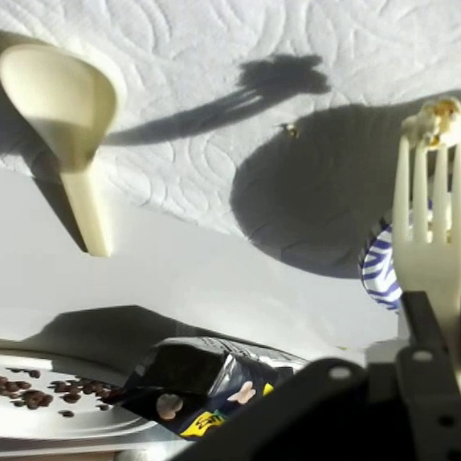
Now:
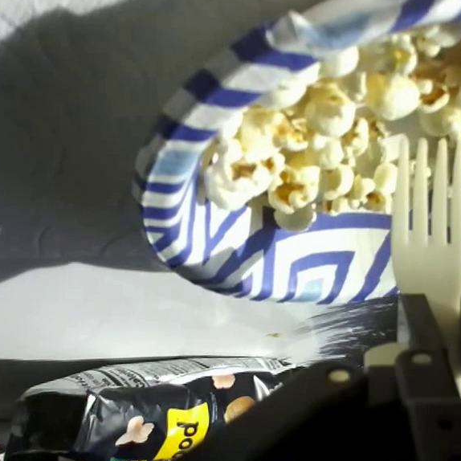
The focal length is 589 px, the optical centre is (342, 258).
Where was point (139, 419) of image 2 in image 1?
[249, 384]
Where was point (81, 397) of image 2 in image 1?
[217, 354]
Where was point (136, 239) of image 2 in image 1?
[316, 247]
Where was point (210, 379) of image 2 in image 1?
[291, 369]
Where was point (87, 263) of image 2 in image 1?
[266, 252]
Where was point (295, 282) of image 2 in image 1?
hidden
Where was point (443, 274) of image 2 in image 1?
moved
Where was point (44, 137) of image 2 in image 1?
[323, 168]
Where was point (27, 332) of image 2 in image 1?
[183, 293]
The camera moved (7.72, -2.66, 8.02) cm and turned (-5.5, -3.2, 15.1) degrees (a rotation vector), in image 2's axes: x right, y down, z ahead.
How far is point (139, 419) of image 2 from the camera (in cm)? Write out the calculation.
Match in image 1: (249, 384)
Lens distortion: small
Without the rotation = (249, 384) rotated by (5.5, 3.2, -15.1) degrees = (311, 341)
Parallax in x = 311 − 139 = 172 px
Pixels from centre = 311 − 342 = -31 px
Depth = (focal length × move right − pixels from centre × move ahead) / parallax = (589 × 7.72 − (-31) × 8.02) / 172 = (4547.08 − (-248.62)) / 172 = 4795.7 / 172 = 27.9 cm
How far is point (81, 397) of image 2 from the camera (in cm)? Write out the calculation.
Match in image 1: (217, 354)
Lens distortion: small
Without the rotation = (217, 354) rotated by (5.5, 3.2, -15.1) degrees = (273, 321)
Parallax in x = 273 − 81 = 192 px
Pixels from centre = 273 − 342 = -69 px
Depth = (focal length × move right − pixels from centre × move ahead) / parallax = (589 × 7.72 − (-69) × 8.02) / 192 = (4547.08 − (-553.38)) / 192 = 5100.46 / 192 = 26.6 cm
